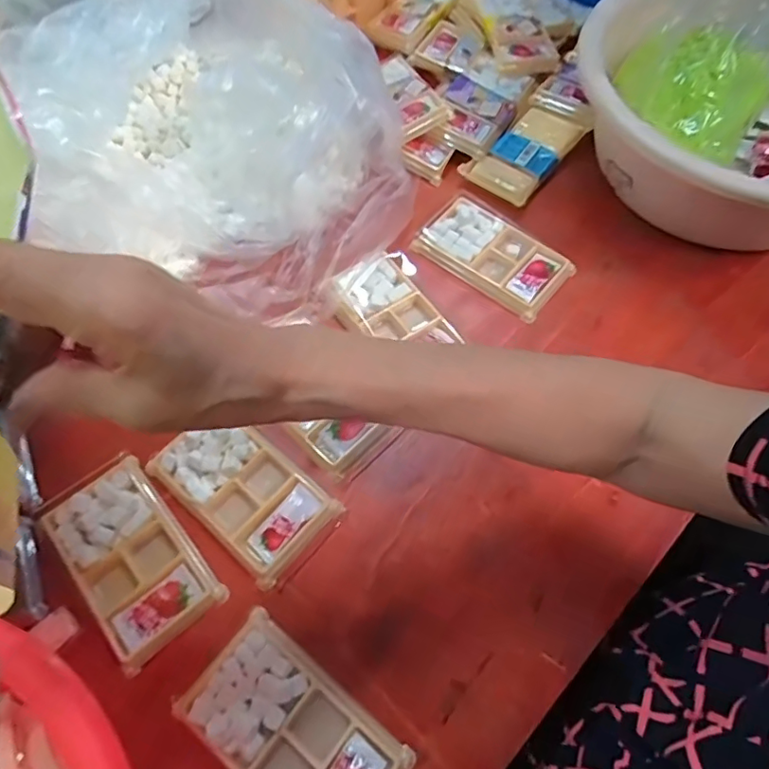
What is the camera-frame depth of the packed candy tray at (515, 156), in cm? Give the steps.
Edge pixels: (559, 114), (491, 193)
Real size across the line of sight: about 11.0 cm
Apparent size = sqrt((559 - 491)^2 + (193 - 114)^2) = 104 px
Focal length: about 550 px
Depth = focal length * real size / apparent size = 550 * 11.0 / 104 = 58.2 cm
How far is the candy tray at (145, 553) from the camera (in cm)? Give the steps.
Edge pixels: (74, 486), (178, 635)
Real size across the line of sight: about 12.9 cm
Apparent size = sqrt((178 - 74)^2 + (635 - 486)^2) = 182 px
Depth = focal length * real size / apparent size = 550 * 12.9 / 182 = 39.0 cm
